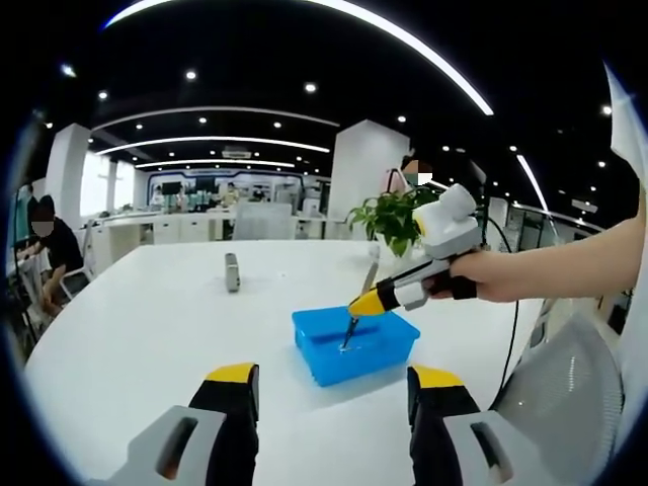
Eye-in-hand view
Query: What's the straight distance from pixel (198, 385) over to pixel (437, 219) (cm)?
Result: My estimate is 35.0cm.
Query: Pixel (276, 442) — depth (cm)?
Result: Maybe 15.2cm.
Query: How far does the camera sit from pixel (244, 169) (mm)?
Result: Looks like 4384mm.
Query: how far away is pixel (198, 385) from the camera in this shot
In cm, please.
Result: I'd say 19.8cm.
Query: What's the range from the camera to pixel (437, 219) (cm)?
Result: Somewhere near 21.0cm.
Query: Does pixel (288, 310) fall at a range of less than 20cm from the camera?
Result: no
